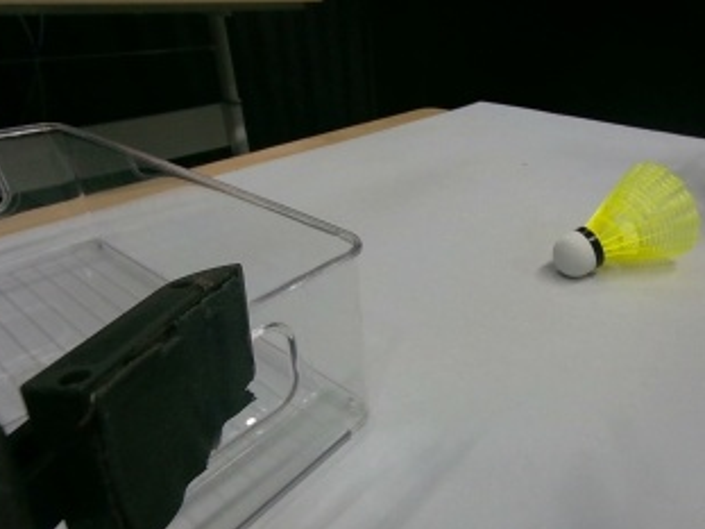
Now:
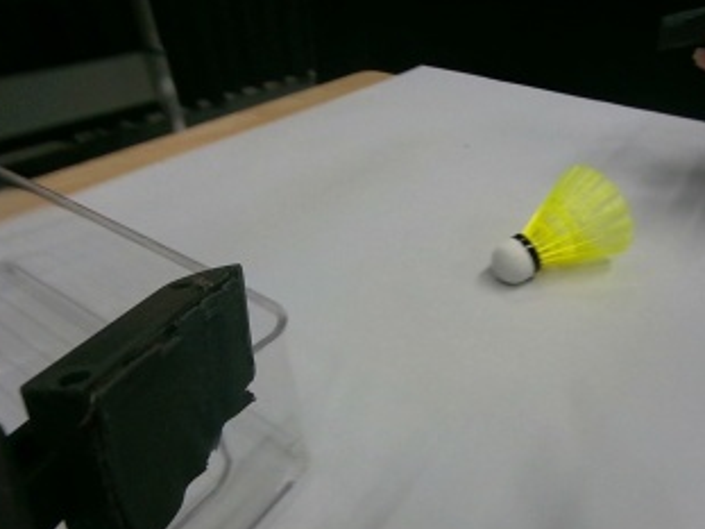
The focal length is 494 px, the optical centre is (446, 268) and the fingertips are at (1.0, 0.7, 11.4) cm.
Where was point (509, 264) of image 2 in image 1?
[571, 256]
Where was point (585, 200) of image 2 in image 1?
[650, 194]
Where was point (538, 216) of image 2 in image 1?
[601, 210]
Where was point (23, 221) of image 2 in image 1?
[125, 208]
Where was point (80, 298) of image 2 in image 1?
[160, 271]
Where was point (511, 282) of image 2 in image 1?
[572, 275]
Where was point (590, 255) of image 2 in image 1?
[654, 251]
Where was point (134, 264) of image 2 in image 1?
[225, 240]
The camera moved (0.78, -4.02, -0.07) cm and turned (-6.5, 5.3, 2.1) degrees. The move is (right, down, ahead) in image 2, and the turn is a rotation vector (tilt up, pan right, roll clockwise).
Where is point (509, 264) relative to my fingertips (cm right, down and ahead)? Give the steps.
Same point in image 1: (571, 256)
Lens distortion: small
Corrected for the turn = (571, 256) rotated by (6.5, -5.3, -2.1) degrees = (523, 197)
Parallax in y = 197 - 264 = -67 px
Pixels from centre = 197 - 268 = -71 px
Depth = (focal length × move down - pixels from centre × move ahead) / parallax = (494 × (-4.02) - (-71) × (-0.07)) / (-67) = (-1985.88 - 4.97) / (-67) = -1990.85 / (-67) = 29.7 cm
Right of the camera = (x - centre x) × depth / focal length = (509 - 446) × 29.7 / 494 = 3.8 cm
Down from the camera = (y - centre y) × depth / focal length = (264 - 268) × 29.7 / 494 = -0.2 cm
Offset = (right, down, depth) - fingertips = (3.8, -0.2, 29.7) - (1.0, 0.7, 11.4) = (2.8, -0.9, 18.3) cm
If I closed now, would that point be between the fingertips? no
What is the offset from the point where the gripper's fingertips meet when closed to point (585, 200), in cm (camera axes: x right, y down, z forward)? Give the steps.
Same point in image 1: (650, 194)
Lens distortion: small
Corrected for the turn = (650, 194) rotated by (6.5, -5.3, -2.1) degrees = (599, 132)
Parallax in y = 132 - 200 = -68 px
Pixels from centre = 132 - 268 = -136 px
Depth = (focal length × move down - pixels from centre × move ahead) / parallax = (494 × (-4.02) - (-136) × (-0.07)) / (-68) = (-1985.88 - 9.52) / (-68) = -1995.4 / (-68) = 29.3 cm
Right of the camera = (x - centre x) × depth / focal length = (585 - 446) × 29.3 / 494 = 8.2 cm
Down from the camera = (y - centre y) × depth / focal length = (200 - 268) × 29.3 / 494 = -4.0 cm
Offset = (right, down, depth) - fingertips = (8.2, -4.0, 29.3) - (1.0, 0.7, 11.4) = (7.2, -4.7, 17.9) cm
If I closed now, would that point be between the fingertips? no
